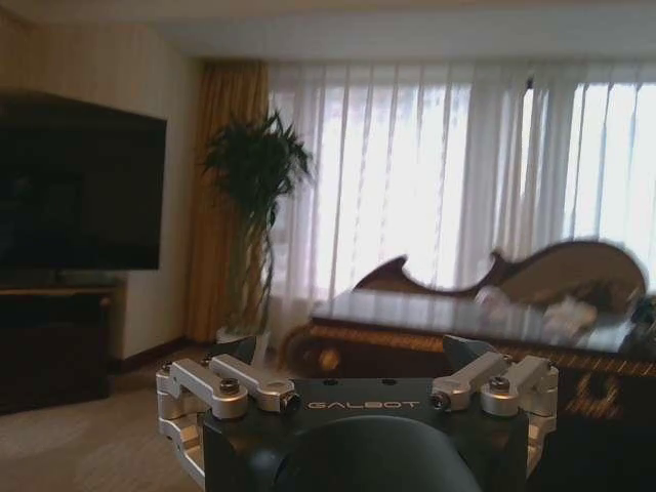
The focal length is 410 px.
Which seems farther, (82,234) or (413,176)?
(413,176)

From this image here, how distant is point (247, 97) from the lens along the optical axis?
312.1cm

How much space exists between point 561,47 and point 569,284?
153.2cm

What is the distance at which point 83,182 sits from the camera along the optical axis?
7.064 ft

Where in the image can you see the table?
[409,312]

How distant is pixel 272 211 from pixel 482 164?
1570 mm

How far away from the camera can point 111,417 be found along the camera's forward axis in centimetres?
201.4

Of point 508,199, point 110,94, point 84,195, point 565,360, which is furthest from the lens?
point 508,199

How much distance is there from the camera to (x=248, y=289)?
2515mm

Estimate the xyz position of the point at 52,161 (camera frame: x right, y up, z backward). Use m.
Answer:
(-1.410, 0.452, -2.045)

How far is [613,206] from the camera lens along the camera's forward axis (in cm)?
280.2

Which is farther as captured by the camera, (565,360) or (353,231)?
(353,231)

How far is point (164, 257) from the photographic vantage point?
2.934m

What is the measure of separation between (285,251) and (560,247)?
1.938 m

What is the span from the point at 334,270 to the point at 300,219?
1.596 feet

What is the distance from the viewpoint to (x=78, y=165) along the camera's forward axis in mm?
2131

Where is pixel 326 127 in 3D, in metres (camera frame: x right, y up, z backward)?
(-0.024, 0.961, -3.169)

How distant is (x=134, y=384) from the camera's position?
2.453m
